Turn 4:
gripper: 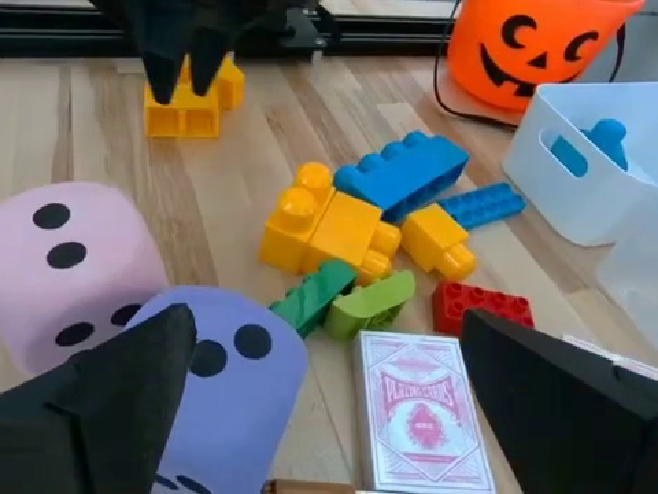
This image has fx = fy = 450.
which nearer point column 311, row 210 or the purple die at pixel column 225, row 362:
the purple die at pixel column 225, row 362
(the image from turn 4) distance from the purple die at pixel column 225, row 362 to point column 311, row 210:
136 millimetres
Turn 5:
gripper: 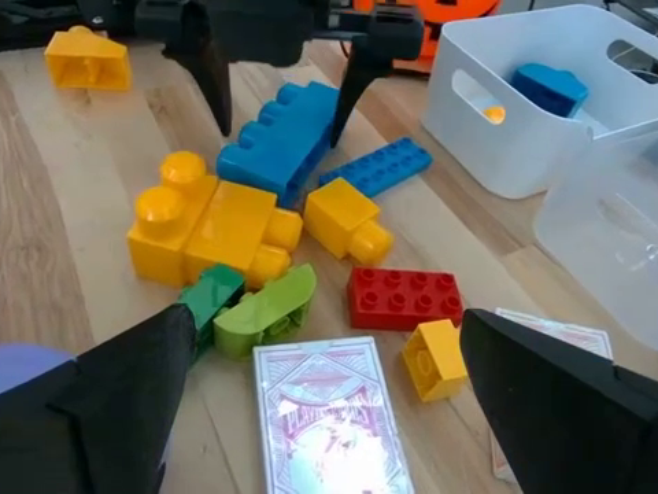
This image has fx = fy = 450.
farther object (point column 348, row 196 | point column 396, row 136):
point column 396, row 136
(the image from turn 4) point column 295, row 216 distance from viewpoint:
290 millimetres
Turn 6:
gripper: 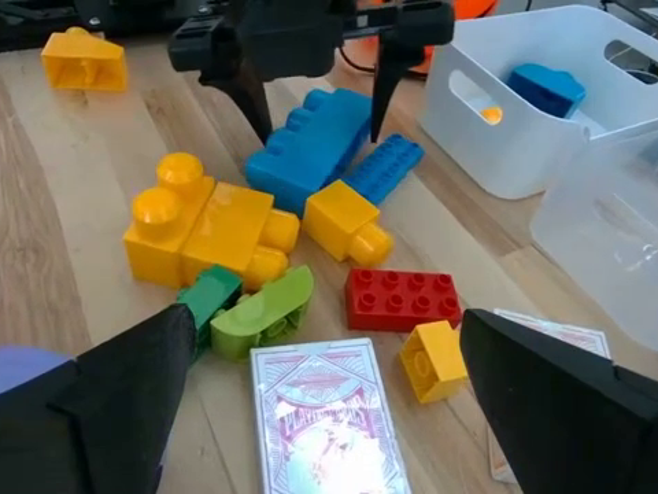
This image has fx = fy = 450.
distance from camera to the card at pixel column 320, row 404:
218 millimetres
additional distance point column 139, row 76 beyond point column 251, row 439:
177 millimetres
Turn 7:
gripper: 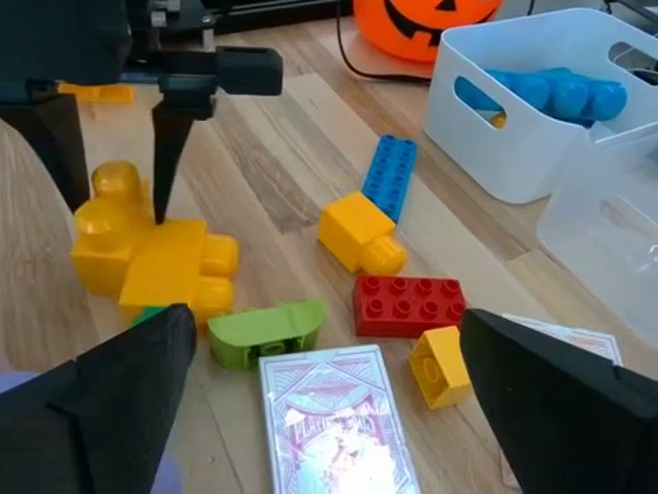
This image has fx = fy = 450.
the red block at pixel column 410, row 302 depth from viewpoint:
264 millimetres
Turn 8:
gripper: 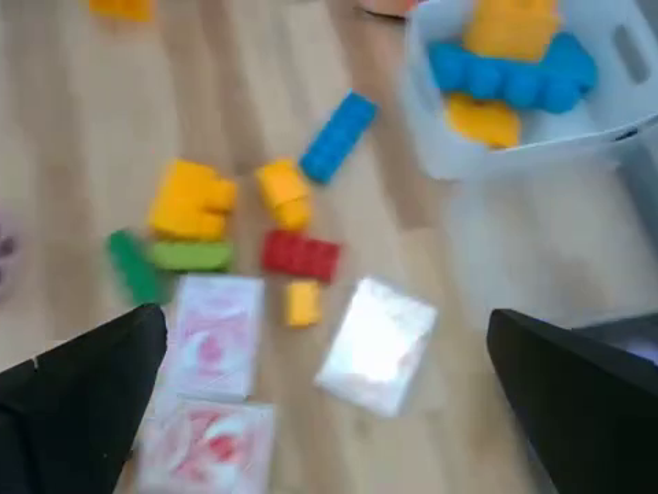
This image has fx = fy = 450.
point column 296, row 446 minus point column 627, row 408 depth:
267 millimetres
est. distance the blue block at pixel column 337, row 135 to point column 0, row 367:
344 millimetres
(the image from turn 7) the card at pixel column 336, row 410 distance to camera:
220 millimetres
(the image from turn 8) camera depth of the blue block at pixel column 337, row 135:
413 millimetres
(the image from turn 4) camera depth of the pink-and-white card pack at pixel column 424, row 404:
260 millimetres
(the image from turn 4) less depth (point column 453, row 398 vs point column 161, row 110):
point column 453, row 398
